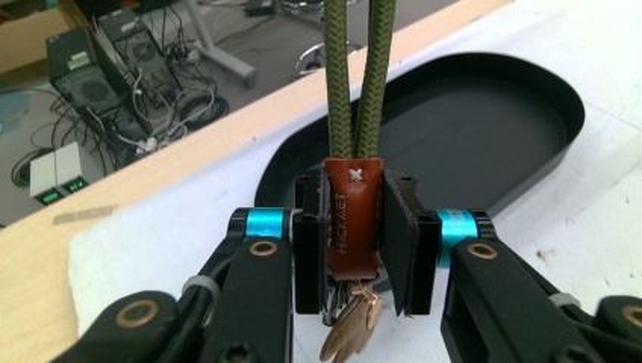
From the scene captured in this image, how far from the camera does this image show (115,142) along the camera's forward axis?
4.449 ft

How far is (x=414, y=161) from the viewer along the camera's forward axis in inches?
11.60

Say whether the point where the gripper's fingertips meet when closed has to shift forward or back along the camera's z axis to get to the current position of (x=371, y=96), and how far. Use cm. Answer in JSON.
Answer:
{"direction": "back", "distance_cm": 2.8}

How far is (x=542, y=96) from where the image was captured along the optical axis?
312 millimetres

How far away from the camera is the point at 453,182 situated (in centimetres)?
27.5

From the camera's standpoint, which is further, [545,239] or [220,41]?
[220,41]

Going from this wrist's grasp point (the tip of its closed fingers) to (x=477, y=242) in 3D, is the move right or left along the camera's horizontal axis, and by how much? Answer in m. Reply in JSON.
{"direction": "right", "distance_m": 0.025}

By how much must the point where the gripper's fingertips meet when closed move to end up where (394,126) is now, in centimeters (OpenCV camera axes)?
(6.3, -6.2, 21.1)

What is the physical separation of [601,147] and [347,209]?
301mm

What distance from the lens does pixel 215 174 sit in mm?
322

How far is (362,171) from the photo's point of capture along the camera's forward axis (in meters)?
0.086

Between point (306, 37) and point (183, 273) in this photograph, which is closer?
point (183, 273)

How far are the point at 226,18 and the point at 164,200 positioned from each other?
2.130 meters

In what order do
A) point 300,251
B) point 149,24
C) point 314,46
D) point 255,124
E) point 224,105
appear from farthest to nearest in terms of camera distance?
point 149,24 → point 314,46 → point 224,105 → point 255,124 → point 300,251

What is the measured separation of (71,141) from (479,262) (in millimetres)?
1914

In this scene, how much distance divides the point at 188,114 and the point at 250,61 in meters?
0.461

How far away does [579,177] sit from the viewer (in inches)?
10.32

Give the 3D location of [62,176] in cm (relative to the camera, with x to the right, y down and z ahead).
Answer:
(-89.4, -1.9, 112.7)

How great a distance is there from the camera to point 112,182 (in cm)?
36.0

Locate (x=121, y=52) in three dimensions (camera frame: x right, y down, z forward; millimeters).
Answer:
(-801, -521, 1309)

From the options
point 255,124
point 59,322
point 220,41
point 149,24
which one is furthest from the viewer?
point 149,24

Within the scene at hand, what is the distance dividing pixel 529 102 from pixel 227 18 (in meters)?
2.177

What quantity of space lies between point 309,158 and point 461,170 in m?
0.134

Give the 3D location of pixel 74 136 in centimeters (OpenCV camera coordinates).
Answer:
(-117.2, -21.4, 155.1)

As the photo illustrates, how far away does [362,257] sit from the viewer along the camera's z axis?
0.302 ft

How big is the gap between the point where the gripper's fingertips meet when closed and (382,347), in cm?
13.8

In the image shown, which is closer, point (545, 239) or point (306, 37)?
point (545, 239)
